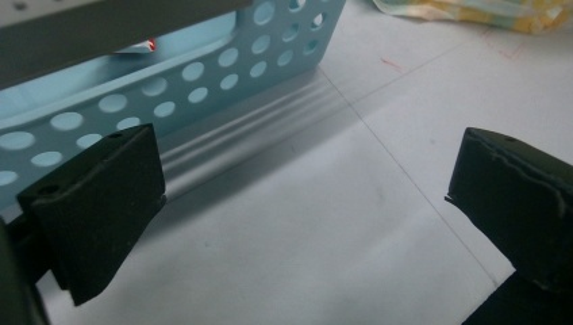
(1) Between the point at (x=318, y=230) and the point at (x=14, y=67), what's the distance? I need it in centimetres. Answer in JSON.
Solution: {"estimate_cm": 11.1}
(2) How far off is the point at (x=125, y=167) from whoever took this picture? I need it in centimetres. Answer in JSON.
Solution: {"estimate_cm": 7.0}
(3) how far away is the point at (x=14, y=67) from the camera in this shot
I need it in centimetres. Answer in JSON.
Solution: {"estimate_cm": 6.1}
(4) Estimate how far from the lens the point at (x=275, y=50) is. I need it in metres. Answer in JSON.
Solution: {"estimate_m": 0.130}
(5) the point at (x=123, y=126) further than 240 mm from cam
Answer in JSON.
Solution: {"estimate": false}
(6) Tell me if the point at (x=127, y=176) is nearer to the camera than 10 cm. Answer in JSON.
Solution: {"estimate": true}
